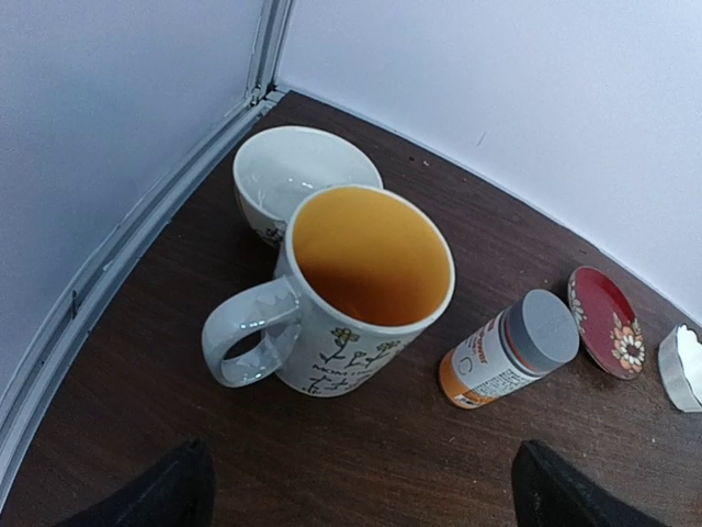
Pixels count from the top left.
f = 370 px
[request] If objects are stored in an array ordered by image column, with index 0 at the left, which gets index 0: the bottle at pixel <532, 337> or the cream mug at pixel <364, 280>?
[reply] The cream mug
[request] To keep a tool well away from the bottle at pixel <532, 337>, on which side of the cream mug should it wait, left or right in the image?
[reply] Left
